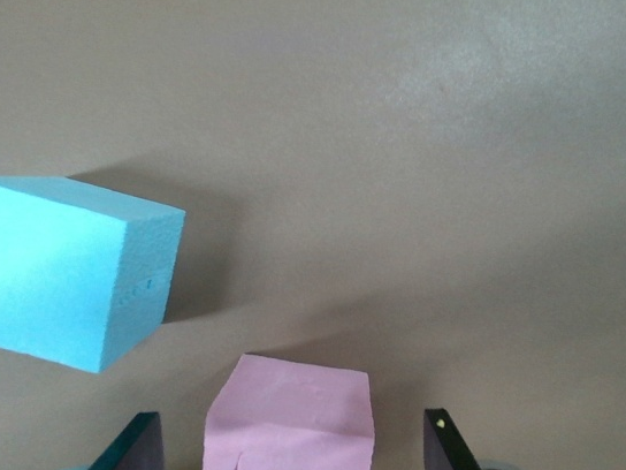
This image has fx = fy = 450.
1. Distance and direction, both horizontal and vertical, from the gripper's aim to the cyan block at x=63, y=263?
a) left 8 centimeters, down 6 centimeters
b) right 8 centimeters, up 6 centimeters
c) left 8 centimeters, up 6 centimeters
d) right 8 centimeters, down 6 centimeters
c
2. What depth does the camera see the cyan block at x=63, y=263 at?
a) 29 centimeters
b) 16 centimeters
b
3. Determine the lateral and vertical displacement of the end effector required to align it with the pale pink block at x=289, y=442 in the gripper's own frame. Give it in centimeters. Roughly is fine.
Left 0 centimeters, down 1 centimeter
